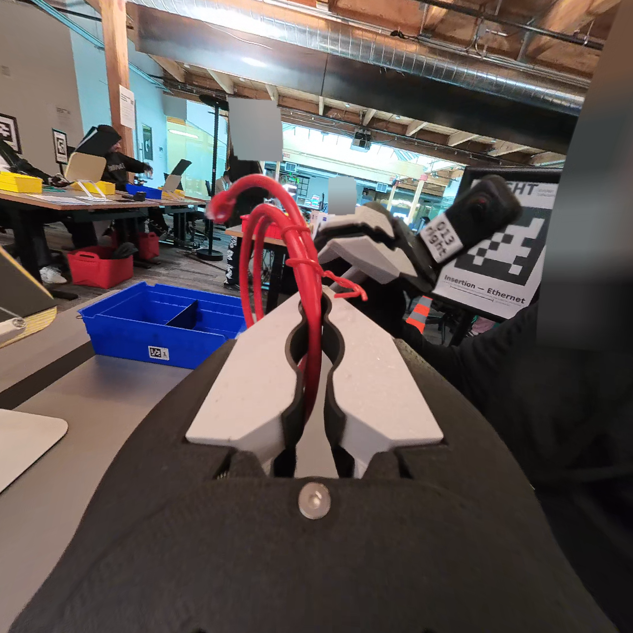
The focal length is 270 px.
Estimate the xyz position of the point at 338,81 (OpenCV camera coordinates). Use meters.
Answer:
(0.296, -3.118, 3.530)

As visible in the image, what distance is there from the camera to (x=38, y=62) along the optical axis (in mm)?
4641

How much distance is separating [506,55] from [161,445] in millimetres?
5178

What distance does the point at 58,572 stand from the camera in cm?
4.4

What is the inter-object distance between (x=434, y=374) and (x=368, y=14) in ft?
15.587

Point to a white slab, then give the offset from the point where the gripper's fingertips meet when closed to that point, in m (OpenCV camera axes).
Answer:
(27, 441), offset (-0.400, 0.189, 0.216)

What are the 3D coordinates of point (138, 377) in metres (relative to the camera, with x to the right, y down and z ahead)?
(-0.348, 0.120, 0.520)

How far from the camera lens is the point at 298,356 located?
105 mm

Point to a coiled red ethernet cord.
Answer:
(310,260)

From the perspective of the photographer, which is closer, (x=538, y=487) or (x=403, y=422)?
(x=403, y=422)

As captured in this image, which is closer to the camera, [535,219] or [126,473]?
[126,473]

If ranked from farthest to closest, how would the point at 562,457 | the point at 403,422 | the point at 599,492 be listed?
the point at 562,457, the point at 599,492, the point at 403,422

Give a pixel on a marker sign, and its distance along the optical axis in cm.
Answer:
(507, 246), 56.9 cm

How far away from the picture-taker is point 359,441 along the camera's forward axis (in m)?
0.068

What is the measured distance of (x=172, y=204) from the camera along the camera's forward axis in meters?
2.996

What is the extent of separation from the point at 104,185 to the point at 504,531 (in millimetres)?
3444

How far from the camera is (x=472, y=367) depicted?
1.393 ft

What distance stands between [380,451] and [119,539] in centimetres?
5.3

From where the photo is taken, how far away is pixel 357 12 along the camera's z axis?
10.295 feet

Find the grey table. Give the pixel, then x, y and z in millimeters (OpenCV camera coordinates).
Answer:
(68, 394), at (-425, 133, 455)

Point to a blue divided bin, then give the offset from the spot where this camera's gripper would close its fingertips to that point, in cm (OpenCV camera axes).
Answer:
(161,325), offset (-30.2, 3.3, 36.5)

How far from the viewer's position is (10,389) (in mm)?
441
